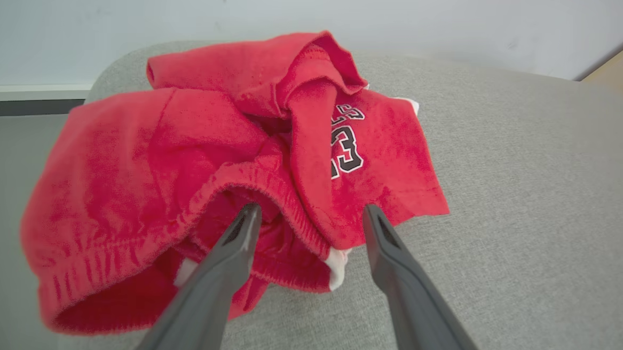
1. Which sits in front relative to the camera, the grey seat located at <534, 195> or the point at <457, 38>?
I'd say the grey seat located at <534, 195>.
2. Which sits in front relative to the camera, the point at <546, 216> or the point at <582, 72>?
I'd say the point at <546, 216>.
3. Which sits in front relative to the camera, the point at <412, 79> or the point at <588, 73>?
I'd say the point at <412, 79>.
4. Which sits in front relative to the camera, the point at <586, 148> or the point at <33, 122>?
I'd say the point at <586, 148>.
